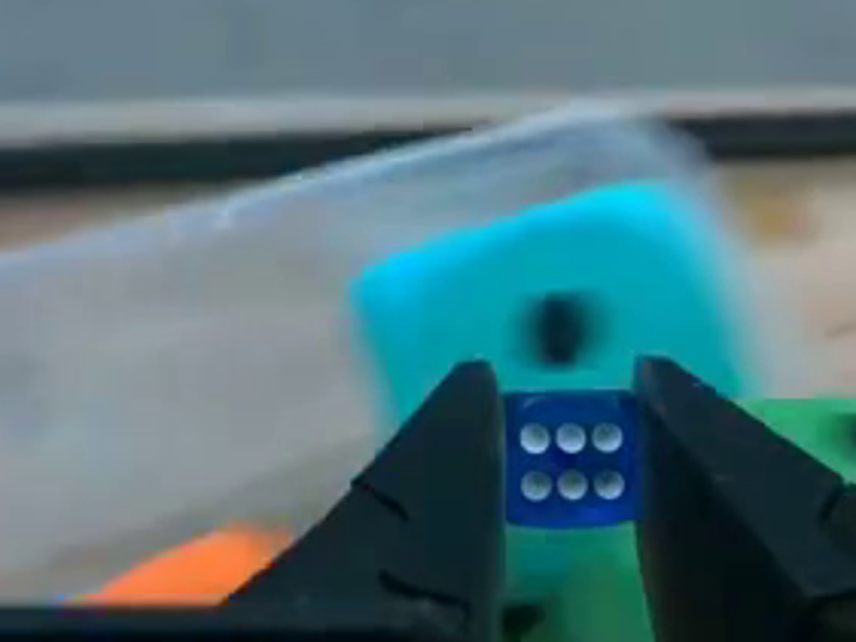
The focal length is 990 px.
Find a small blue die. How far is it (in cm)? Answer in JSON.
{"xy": [571, 427], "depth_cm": 9.5}
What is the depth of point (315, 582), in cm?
6.0
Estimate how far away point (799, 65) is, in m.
1.84
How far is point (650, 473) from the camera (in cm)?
9.0
